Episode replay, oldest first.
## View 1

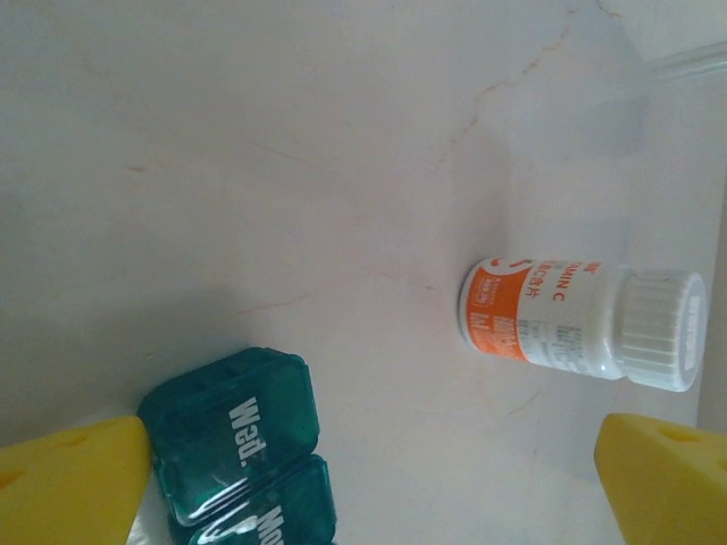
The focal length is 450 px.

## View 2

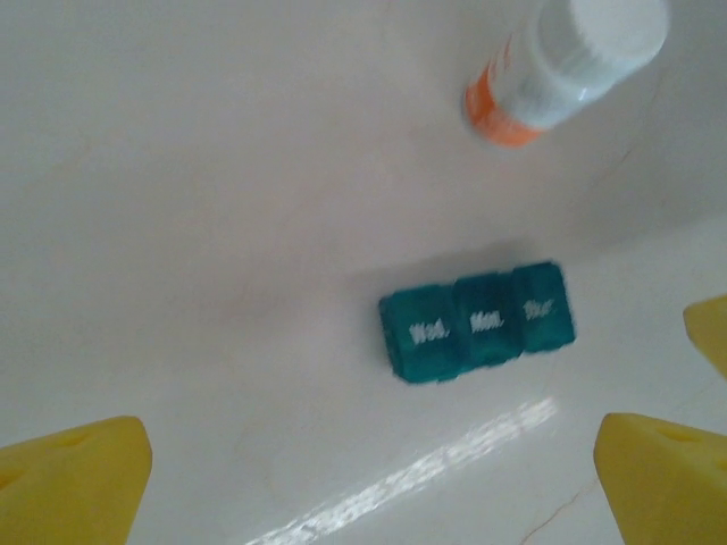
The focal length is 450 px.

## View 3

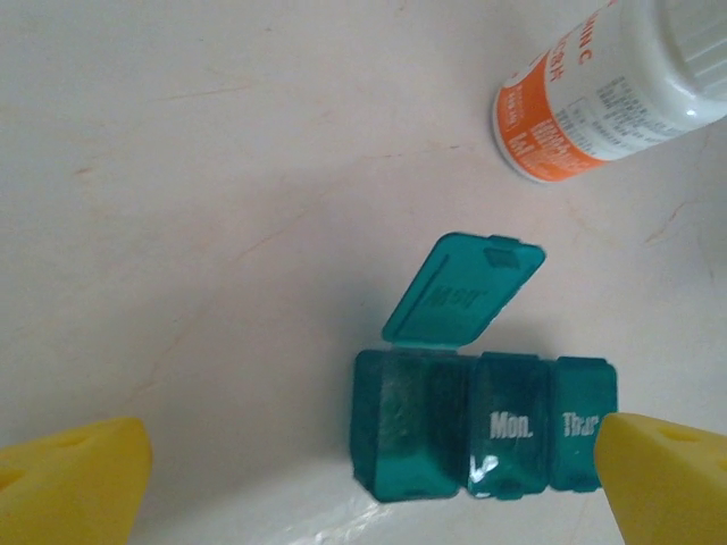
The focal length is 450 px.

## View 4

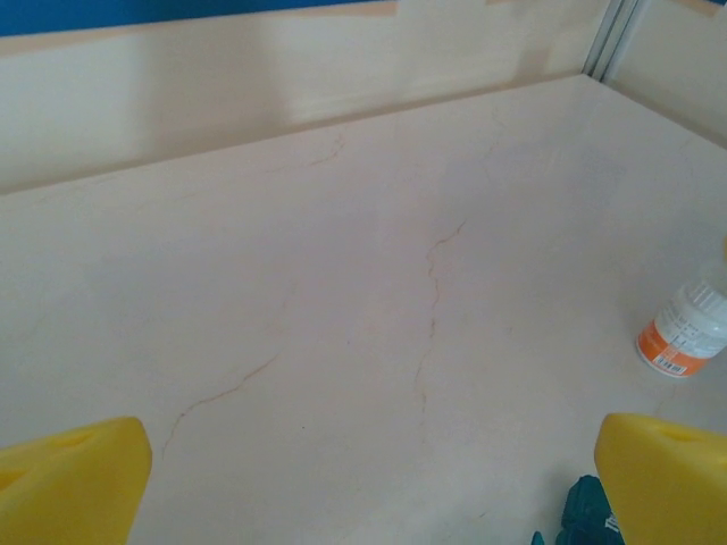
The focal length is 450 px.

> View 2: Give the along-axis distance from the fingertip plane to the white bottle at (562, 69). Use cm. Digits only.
10.9
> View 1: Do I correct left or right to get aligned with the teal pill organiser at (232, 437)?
left
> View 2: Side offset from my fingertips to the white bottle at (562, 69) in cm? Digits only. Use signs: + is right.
7.0
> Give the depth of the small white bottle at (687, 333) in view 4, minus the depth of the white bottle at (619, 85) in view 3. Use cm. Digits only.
18.3
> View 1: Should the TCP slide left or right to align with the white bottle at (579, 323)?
right
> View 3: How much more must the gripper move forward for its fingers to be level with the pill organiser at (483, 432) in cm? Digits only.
2.2
